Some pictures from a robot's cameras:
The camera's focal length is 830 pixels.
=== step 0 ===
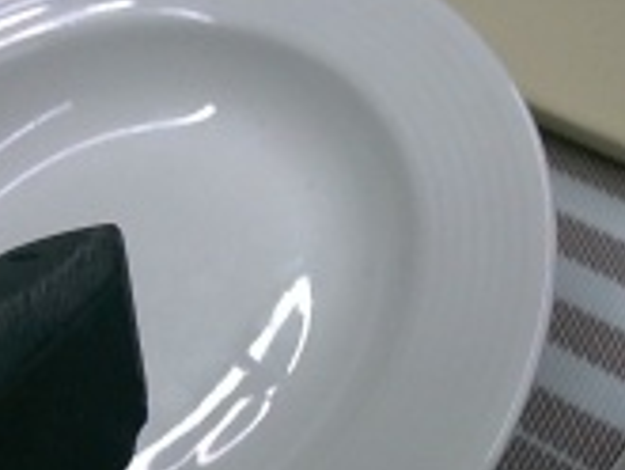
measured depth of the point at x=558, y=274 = 0.20 meters
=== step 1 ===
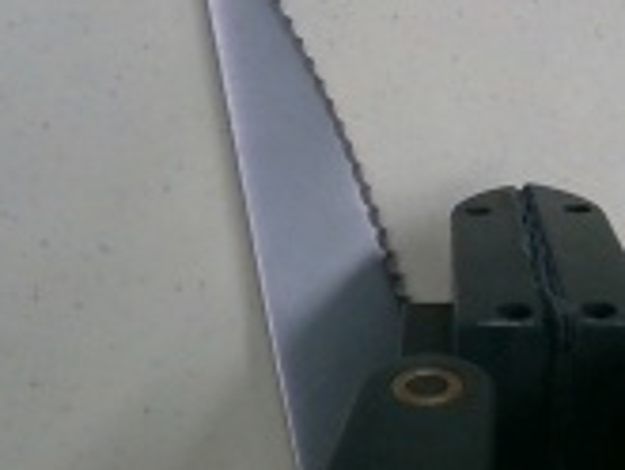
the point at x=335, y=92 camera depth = 0.11 meters
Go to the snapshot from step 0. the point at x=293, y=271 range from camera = 0.21 meters
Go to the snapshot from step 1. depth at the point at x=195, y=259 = 0.11 meters
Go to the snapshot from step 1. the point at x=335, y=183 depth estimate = 0.10 meters
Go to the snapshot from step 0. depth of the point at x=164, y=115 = 0.24 meters
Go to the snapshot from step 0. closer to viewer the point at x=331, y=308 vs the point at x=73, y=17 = the point at x=331, y=308
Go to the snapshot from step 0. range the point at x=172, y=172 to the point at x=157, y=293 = 0.04 meters
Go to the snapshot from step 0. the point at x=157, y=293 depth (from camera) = 0.22 meters
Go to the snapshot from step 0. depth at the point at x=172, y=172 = 0.23 meters
